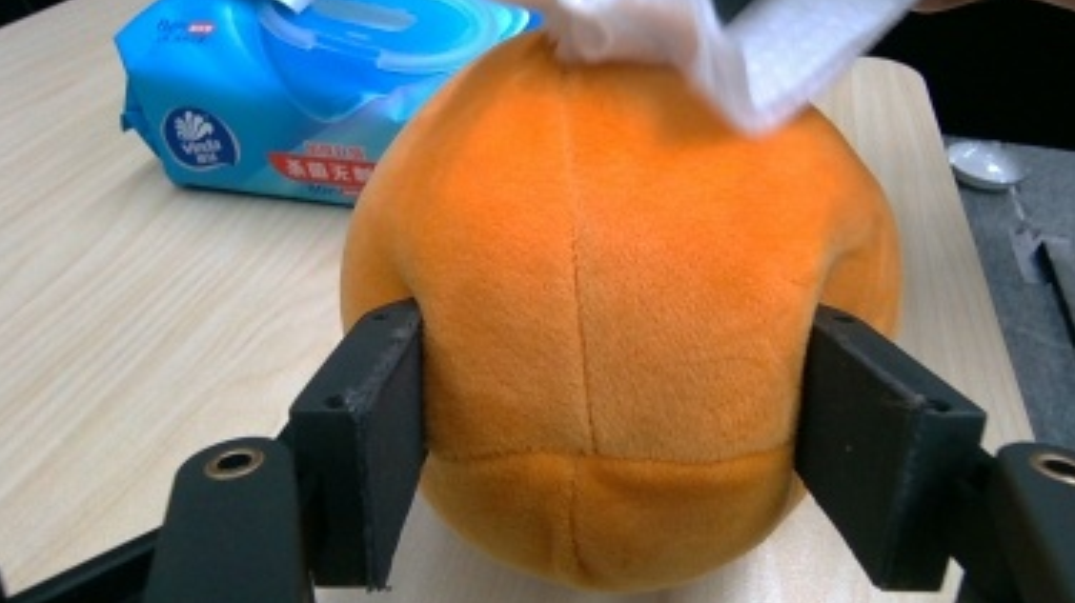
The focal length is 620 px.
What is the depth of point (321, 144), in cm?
24.3
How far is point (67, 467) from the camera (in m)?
0.184
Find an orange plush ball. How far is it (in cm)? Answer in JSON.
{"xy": [618, 244], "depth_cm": 7.8}
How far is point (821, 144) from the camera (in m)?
0.091
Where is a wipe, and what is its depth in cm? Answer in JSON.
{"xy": [756, 64], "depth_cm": 10.3}
